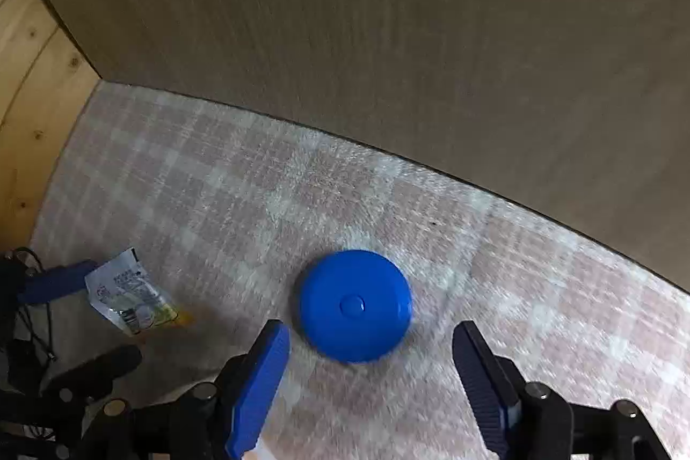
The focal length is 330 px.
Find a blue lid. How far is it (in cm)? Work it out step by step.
Position in the image: (355, 297)
Edge pixels: (299, 306), (411, 306)
Size in the image = 411 - 299 = 112 px
Real size: about 4.7 cm
Depth = focal length * real size / size in the image = 330 * 4.7 / 112 = 13.8 cm
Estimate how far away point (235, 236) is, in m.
0.15
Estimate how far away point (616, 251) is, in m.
0.12
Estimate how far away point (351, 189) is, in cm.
14.8
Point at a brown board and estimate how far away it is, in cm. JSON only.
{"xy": [588, 52], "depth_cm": 5.4}
